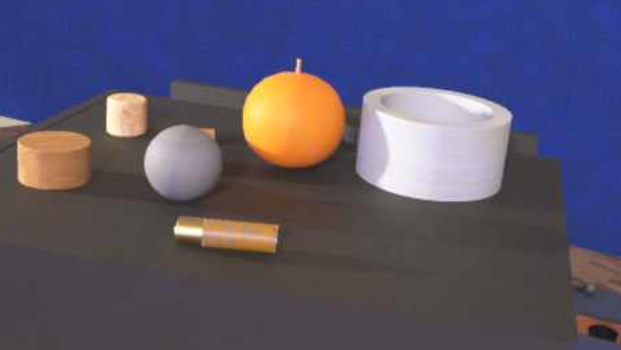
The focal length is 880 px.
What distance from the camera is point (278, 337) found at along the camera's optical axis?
0.42 metres

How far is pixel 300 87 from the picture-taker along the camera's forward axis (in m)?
0.55

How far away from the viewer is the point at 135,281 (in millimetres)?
431

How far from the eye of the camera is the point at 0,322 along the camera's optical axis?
1.495 ft

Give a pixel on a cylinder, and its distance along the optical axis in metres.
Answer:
[126,115], 0.604 metres

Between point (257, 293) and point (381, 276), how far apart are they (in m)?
0.06

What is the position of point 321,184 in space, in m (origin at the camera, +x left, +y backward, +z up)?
(-0.007, -0.556, -0.006)

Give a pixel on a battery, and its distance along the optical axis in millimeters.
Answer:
[226,234], 446 millimeters

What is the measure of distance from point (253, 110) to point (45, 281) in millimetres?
173

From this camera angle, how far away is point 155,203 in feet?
1.65

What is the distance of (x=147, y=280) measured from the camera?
1.407ft

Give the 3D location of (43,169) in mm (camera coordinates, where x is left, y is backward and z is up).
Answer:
(147, -505, 3)

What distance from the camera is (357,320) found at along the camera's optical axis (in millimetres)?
409

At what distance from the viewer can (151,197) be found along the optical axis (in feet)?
1.68
